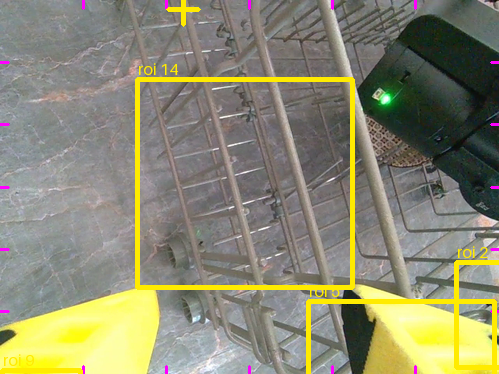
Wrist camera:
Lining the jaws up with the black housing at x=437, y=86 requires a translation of 92 mm to the right and 52 mm up.
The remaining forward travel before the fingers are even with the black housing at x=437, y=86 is 89 mm.
